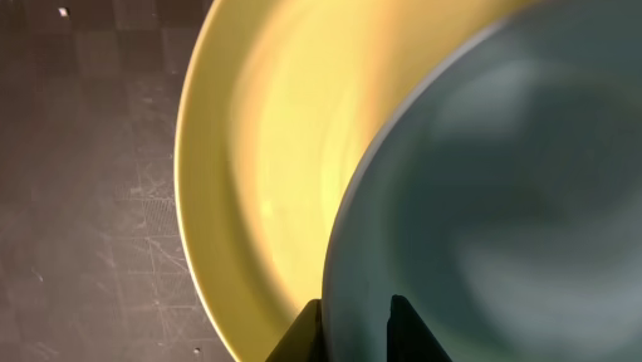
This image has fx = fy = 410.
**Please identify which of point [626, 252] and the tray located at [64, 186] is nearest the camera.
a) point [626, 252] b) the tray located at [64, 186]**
a

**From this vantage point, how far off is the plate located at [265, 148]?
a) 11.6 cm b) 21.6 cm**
a

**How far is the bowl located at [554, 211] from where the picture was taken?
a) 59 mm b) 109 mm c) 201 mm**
b

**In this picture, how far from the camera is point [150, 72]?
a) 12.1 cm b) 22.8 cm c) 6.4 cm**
a

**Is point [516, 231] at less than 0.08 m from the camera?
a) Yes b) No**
b

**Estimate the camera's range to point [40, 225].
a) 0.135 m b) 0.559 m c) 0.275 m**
a

